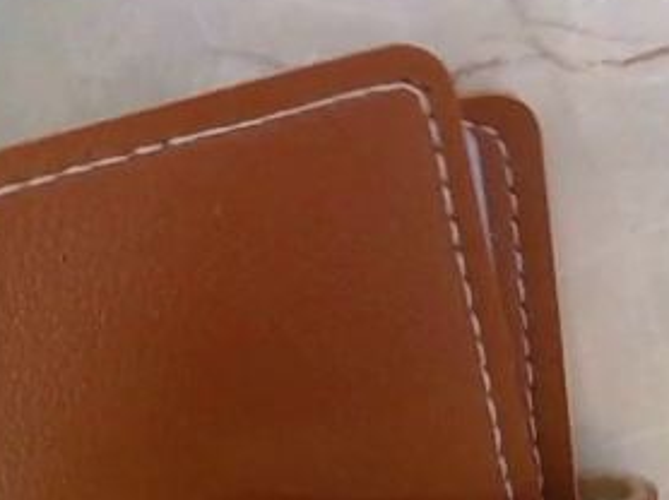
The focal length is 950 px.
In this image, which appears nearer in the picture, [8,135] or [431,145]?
[431,145]

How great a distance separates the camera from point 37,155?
0.08 meters

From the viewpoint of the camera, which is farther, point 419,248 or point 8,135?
point 8,135

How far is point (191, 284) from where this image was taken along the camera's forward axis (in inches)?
3.31

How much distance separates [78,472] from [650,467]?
59mm

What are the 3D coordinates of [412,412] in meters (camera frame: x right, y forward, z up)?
(0.007, 0.087, -0.015)

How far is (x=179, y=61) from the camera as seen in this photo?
0.333 feet

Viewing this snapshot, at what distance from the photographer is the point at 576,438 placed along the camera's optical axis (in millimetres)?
100

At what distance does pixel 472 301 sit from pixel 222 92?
0.095ft

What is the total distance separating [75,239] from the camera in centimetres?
8.3

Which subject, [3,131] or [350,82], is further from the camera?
[3,131]

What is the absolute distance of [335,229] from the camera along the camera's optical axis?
8.3 cm

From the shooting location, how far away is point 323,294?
0.09 metres

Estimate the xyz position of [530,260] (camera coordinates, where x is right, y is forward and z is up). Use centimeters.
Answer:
(1.9, 9.3, -0.1)

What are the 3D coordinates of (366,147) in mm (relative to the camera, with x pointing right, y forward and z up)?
(3, 82, 9)

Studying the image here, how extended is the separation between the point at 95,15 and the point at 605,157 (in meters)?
0.06

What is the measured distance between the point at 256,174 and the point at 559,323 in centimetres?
3.5

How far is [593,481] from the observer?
0.328ft

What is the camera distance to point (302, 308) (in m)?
0.09

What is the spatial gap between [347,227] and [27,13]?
4.6 centimetres

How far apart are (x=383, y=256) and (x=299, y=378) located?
1.4cm
